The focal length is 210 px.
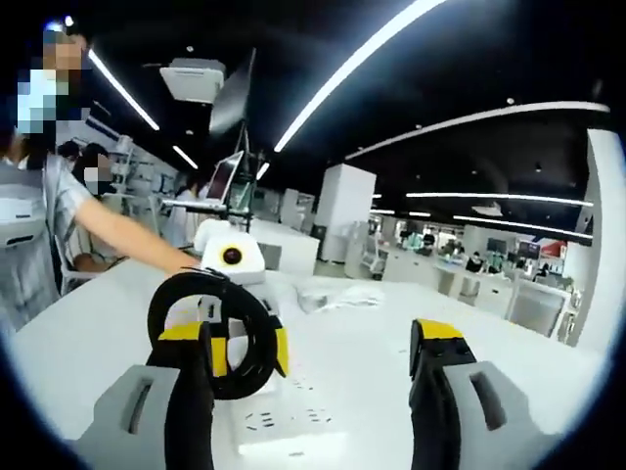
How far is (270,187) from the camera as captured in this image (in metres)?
5.70

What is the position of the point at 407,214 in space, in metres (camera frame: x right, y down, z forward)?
(2.718, -0.528, 5.426)

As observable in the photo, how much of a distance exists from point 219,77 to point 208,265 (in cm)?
278.8

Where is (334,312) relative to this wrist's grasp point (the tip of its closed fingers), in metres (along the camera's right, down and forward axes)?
(0.039, 0.122, 0.309)

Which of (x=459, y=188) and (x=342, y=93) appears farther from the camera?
(x=459, y=188)

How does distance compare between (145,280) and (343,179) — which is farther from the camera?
(343,179)

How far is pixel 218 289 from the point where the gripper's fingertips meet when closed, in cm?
7.3

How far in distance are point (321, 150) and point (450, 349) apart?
4.98 metres

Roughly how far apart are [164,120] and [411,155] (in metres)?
5.33

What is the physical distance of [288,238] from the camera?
2.13m

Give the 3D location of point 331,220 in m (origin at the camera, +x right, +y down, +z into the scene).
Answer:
(0.450, -0.294, 4.770)

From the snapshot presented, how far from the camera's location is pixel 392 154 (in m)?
3.78

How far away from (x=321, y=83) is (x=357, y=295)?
2.75 meters

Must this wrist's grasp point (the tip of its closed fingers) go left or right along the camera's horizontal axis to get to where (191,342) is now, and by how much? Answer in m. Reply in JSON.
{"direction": "left", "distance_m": 0.069}

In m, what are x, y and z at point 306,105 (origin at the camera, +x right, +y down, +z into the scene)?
(-0.072, -1.875, 2.615)

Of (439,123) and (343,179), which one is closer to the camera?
(439,123)

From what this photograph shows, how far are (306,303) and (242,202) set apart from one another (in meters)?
1.39

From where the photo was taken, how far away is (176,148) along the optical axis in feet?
14.63

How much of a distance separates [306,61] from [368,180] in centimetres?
356.9

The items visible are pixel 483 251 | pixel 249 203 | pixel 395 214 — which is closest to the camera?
pixel 249 203

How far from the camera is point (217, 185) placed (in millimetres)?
891

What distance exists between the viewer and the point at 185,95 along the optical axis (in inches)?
84.48

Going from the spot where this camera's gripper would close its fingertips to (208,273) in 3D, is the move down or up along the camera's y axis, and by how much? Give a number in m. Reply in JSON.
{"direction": "up", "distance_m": 0.030}

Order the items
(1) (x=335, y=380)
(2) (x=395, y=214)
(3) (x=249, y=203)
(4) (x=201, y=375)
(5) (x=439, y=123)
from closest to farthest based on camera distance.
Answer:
(4) (x=201, y=375) → (1) (x=335, y=380) → (3) (x=249, y=203) → (5) (x=439, y=123) → (2) (x=395, y=214)

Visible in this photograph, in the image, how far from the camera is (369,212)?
500.7 centimetres

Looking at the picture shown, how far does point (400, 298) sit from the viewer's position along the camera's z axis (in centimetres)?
63.4

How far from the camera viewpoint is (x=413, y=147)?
10.550 ft
